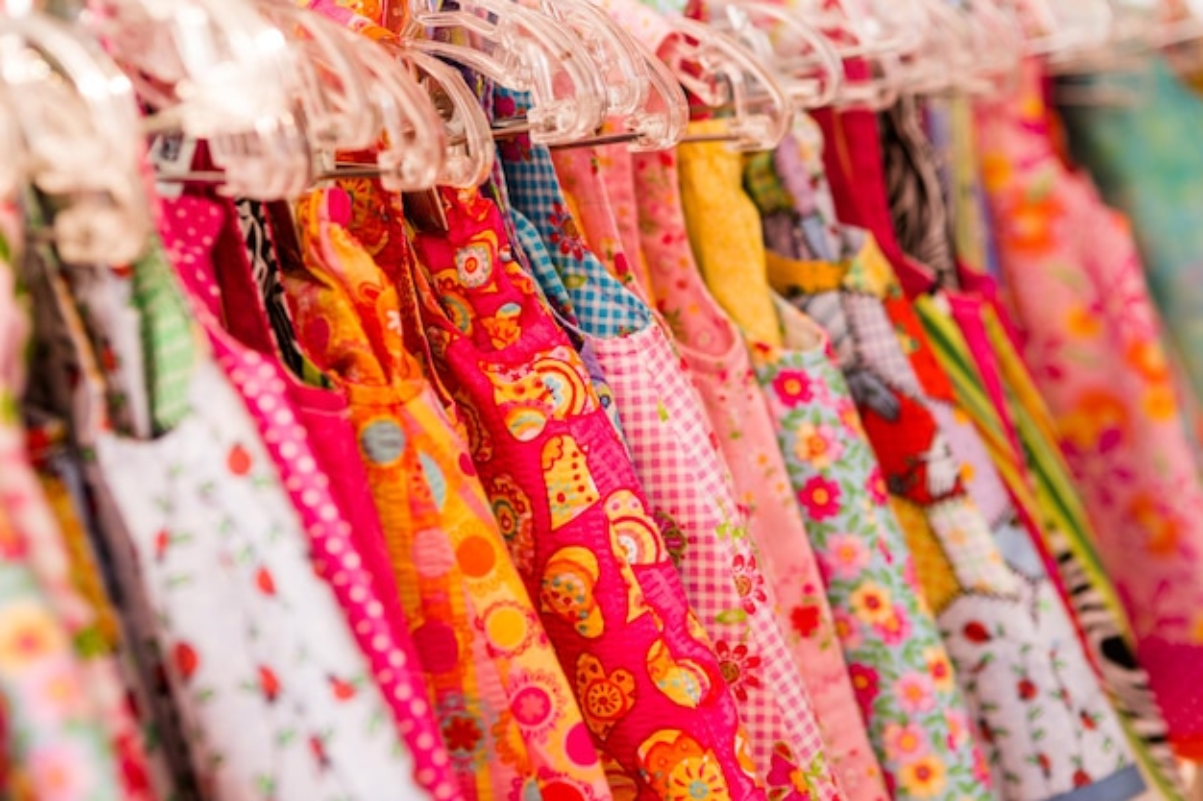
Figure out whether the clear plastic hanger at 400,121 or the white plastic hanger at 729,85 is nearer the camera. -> The clear plastic hanger
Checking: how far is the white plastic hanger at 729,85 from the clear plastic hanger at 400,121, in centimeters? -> Roughly 27.2 cm
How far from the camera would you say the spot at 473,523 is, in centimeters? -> Roughly 78.3 cm
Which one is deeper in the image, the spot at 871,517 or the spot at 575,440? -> The spot at 871,517
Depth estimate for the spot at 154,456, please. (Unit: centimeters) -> Roughly 69.1 cm
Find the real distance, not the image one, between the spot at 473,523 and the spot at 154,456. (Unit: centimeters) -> Roughly 14.1 cm
